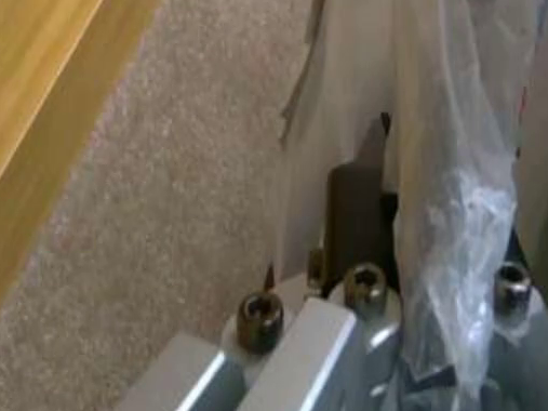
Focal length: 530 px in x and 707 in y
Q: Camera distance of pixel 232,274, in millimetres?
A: ~408 millimetres
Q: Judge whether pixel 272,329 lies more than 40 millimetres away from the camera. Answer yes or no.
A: Yes
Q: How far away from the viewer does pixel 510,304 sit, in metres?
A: ~0.090 metres
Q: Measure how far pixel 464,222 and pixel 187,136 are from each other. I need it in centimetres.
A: ~36.2 centimetres
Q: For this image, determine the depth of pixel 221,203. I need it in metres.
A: ~0.423 metres
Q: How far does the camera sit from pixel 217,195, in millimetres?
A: ~424 millimetres
